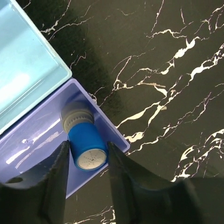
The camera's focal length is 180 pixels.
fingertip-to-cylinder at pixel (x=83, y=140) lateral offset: Left 2 millimeters.
